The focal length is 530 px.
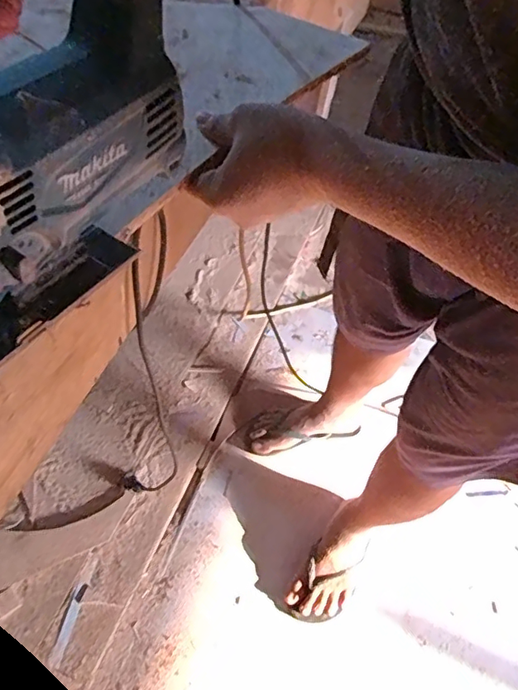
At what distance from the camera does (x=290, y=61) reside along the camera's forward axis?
507mm

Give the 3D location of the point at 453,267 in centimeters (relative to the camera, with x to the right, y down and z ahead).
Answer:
(11.1, -4.4, 30.1)

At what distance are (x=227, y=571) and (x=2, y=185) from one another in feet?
3.01

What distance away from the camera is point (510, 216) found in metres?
0.26

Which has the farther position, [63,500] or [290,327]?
[290,327]

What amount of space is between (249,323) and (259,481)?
41.2cm

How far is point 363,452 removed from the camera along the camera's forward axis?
1162mm

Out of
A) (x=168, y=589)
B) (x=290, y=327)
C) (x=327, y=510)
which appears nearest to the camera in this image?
(x=168, y=589)

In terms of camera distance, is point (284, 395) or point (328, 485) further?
point (284, 395)

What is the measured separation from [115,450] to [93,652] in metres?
0.36

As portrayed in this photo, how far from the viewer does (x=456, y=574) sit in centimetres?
103.6

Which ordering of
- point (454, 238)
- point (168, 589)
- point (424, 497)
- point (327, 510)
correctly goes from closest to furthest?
1. point (454, 238)
2. point (424, 497)
3. point (168, 589)
4. point (327, 510)

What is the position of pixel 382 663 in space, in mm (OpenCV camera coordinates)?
(217, 558, 921)

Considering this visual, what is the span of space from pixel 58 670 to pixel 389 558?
2.021 feet

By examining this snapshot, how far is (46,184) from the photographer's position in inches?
9.53

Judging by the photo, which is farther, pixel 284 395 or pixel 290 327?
pixel 290 327

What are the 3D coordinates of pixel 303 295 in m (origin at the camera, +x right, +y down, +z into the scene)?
(0.123, -0.137, 1.459)

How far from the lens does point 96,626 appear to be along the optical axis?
35.25 inches

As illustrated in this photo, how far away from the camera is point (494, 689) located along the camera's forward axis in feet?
3.03

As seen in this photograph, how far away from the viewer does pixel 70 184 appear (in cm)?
25.6

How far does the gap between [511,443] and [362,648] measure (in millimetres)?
605

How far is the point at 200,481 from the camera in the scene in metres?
1.10

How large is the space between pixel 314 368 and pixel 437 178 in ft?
3.43
